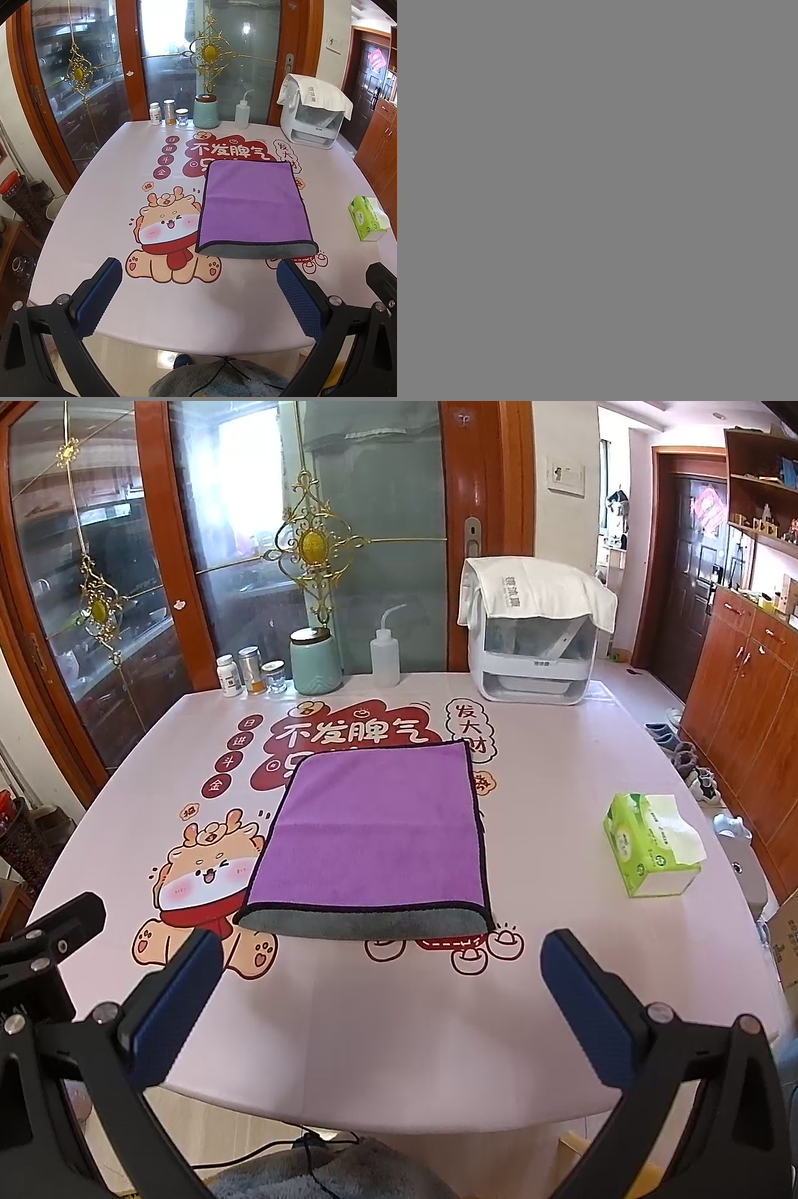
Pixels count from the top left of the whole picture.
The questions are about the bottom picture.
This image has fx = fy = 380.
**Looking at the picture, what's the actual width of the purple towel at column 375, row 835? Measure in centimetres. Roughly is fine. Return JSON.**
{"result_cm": 30}

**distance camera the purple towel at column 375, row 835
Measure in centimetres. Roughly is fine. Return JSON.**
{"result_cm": 50}

